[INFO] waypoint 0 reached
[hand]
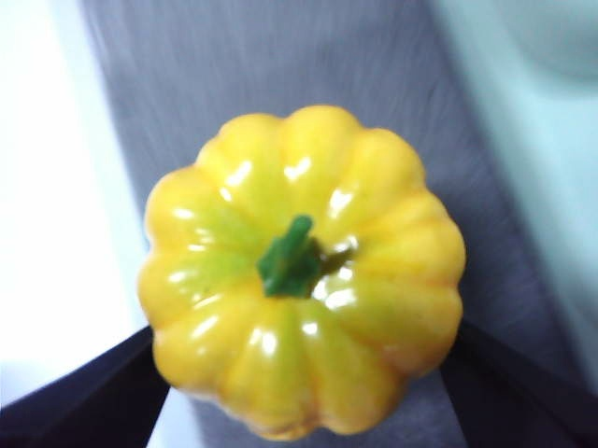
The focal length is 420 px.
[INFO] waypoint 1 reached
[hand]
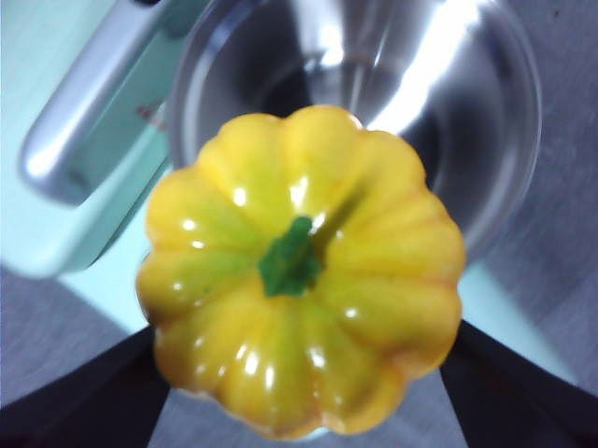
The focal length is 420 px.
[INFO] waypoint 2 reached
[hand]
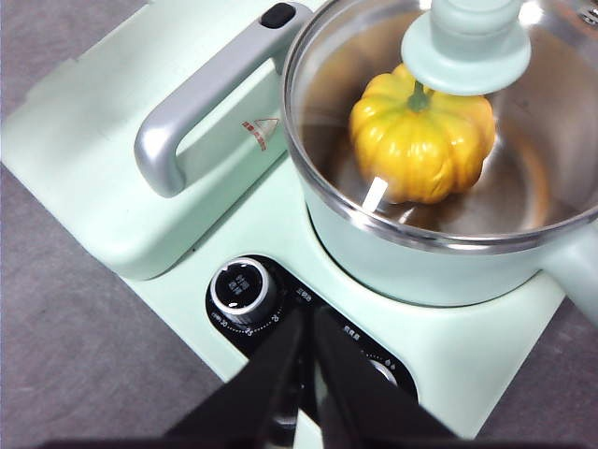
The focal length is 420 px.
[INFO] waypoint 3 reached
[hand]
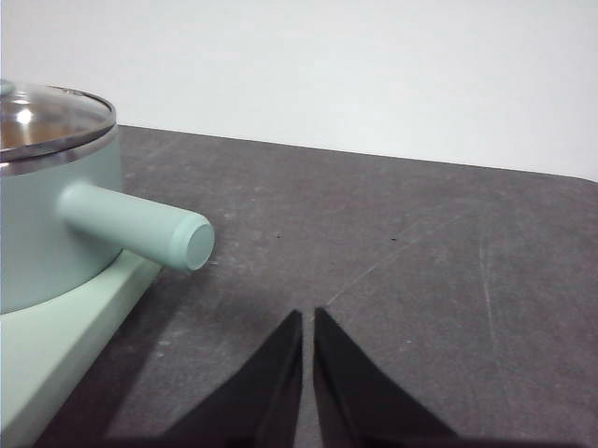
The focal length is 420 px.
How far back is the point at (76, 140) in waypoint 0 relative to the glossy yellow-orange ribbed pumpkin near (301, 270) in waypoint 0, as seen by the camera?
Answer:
about 4.6 inches
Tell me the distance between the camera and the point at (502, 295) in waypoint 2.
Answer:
about 9.0 inches
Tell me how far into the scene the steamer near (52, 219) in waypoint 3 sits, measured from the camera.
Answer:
about 9.0 inches
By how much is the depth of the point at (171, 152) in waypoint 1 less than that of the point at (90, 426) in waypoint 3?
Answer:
2.4 inches
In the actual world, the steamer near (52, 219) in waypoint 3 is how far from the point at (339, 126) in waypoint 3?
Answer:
about 21.3 inches
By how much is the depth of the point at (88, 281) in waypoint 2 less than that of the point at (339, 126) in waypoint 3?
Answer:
14.8 inches
